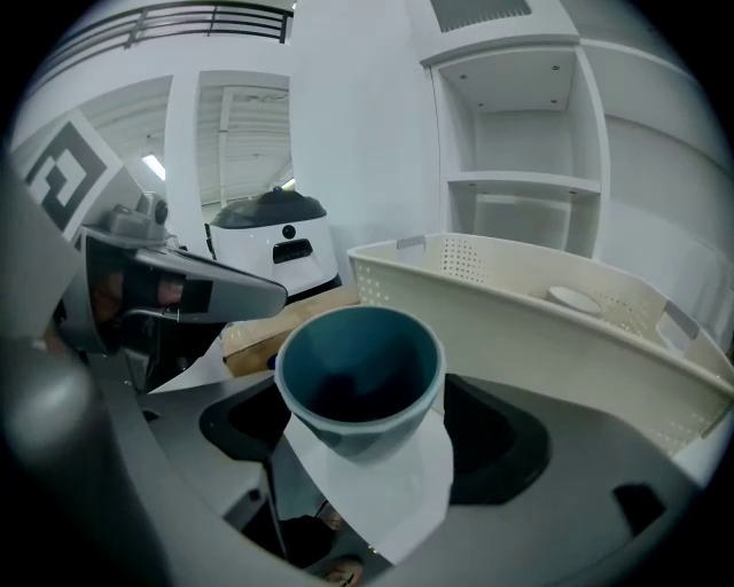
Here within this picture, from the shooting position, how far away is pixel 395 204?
25.79 inches

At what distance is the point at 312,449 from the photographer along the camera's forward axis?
0.12 meters

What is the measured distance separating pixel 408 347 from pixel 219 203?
6.42m

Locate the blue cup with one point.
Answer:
(358, 373)

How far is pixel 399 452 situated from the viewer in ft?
0.38

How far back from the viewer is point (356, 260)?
161 mm

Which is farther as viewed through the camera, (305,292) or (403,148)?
(305,292)

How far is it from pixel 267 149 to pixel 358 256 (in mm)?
4139

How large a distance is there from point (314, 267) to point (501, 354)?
0.73m

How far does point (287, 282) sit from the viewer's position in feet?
2.15

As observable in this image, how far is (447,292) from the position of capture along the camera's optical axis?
9.8 cm

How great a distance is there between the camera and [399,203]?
0.64 metres

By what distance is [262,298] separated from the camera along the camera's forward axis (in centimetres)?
10.8

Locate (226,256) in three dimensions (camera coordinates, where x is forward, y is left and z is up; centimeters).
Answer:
(52.8, 51.8, 13.2)

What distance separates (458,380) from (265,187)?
601.3 cm

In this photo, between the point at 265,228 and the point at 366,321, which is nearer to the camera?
the point at 366,321

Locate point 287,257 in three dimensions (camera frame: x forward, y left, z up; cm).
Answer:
(63.1, 31.1, 13.4)
